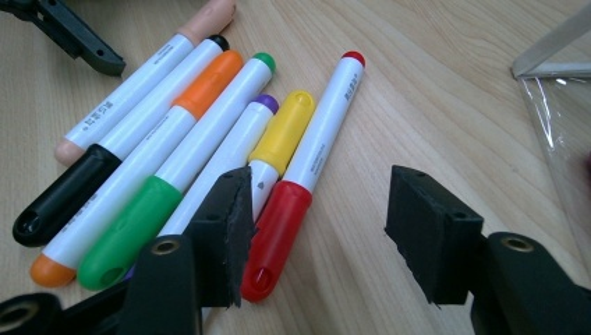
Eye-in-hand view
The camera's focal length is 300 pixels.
> When you look at this picture and think about how far things are from the camera, which would you say is nearer, the yellow marker at (282, 131) or the red-capped marker at (279, 233)?
red-capped marker
> Which is the more faraway one, the spot at (315, 207) or the spot at (441, 257)?
spot at (315, 207)
> Straight-line distance, the yellow marker at (282, 131) to the red-capped marker at (279, 233) in inches? Roughly is fine. Digits only.
2
> How far away does the spot at (457, 60) sit from the point where this was shot in inches? Roughly is fine. Digits only.
7
